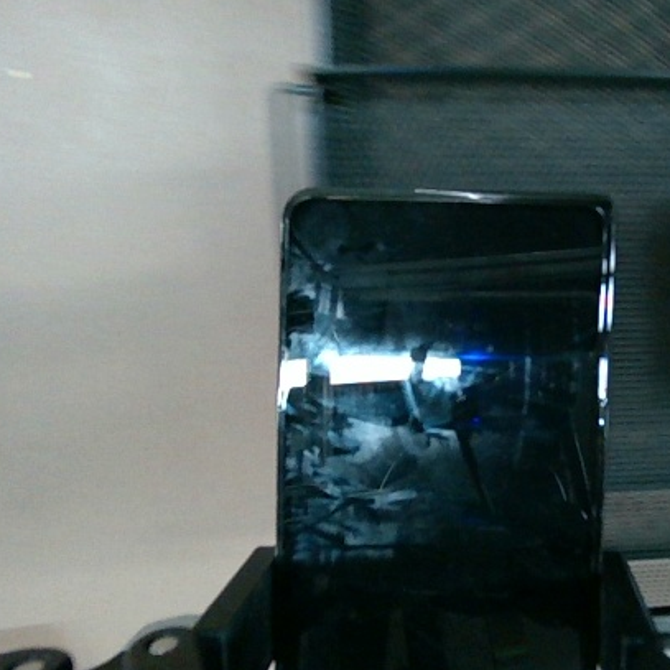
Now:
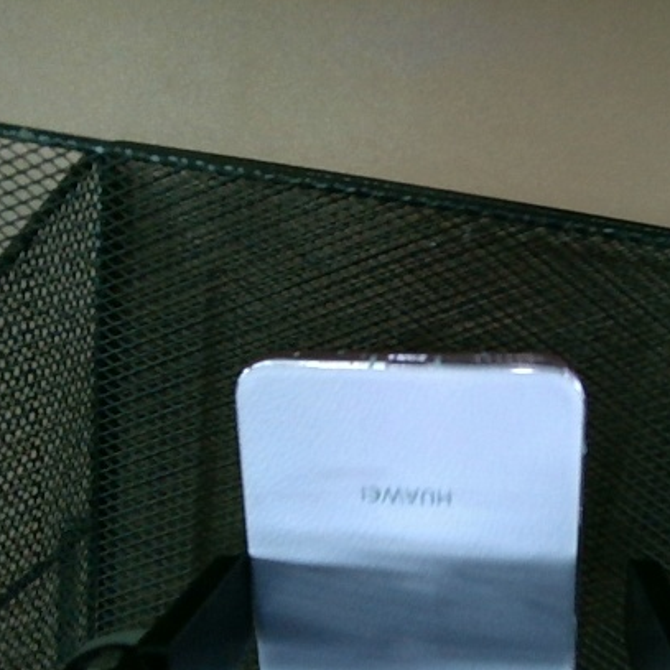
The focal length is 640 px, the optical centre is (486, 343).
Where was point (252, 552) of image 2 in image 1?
moved
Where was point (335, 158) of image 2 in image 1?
out of view
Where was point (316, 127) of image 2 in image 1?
out of view
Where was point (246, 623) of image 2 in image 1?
on the gripper
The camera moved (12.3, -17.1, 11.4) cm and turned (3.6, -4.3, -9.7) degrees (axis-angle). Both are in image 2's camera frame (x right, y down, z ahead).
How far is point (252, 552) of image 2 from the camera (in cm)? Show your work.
Same point in image 1: it moved, so can't triangulate
Estimated depth: about 13.5 cm
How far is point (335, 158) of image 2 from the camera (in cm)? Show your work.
Same point in image 1: out of view, so can't triangulate
Estimated depth: about 20.0 cm
